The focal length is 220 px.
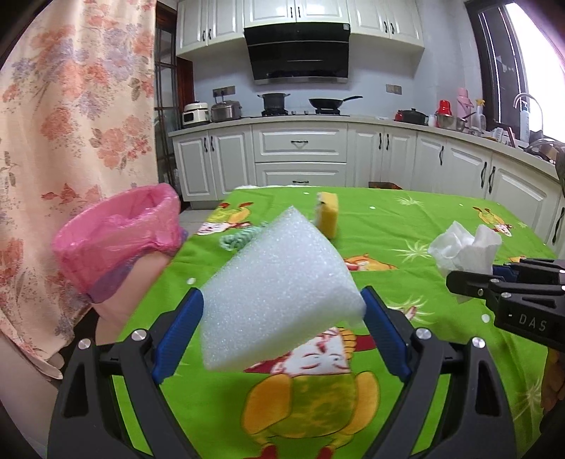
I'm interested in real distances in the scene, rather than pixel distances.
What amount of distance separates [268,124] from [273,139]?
128 mm

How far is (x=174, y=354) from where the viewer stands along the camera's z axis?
0.237ft

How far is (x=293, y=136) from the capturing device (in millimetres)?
1551

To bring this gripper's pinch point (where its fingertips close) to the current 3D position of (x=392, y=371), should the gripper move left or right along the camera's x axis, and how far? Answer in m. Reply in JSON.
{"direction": "right", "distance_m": 0.044}

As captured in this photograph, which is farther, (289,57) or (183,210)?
(183,210)

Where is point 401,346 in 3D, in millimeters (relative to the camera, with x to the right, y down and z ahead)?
(46, 43, 65)

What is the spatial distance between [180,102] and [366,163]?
6.394 feet

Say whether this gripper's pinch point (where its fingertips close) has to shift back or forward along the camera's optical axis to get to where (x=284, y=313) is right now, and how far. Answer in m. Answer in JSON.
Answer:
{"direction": "back", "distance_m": 0.036}

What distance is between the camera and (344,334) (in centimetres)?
17.2

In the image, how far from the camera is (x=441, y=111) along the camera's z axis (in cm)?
107.2

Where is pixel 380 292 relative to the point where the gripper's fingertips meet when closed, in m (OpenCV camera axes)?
(0.106, 0.029, 0.078)

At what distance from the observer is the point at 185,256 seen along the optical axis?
0.930 ft

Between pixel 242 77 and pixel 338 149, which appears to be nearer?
pixel 338 149

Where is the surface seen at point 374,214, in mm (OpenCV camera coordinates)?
(169, -33, 369)

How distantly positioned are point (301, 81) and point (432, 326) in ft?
7.29

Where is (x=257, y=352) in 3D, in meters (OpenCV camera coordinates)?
(-0.012, 0.060, 0.096)

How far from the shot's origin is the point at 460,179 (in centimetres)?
87.9

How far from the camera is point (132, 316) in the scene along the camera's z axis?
19.3cm

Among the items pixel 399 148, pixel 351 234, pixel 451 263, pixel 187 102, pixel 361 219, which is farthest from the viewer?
pixel 187 102

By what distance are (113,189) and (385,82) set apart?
2.34 metres

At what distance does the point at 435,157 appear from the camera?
113.8 cm

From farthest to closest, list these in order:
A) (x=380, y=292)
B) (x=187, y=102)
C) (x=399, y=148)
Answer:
(x=187, y=102) → (x=399, y=148) → (x=380, y=292)

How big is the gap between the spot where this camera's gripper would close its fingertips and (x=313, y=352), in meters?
0.08

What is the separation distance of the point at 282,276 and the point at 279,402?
103mm

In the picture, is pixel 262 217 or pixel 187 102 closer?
pixel 262 217

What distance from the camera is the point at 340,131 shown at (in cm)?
147.8

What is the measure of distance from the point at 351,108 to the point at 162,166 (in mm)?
1953
